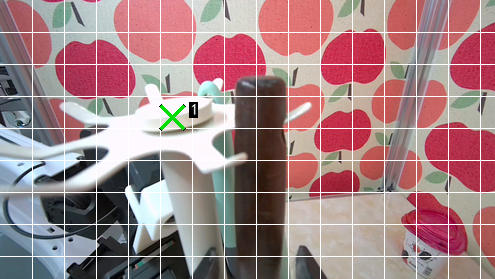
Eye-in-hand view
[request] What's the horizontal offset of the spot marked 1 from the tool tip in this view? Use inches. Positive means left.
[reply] 1.1
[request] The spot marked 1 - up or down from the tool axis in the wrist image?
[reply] up
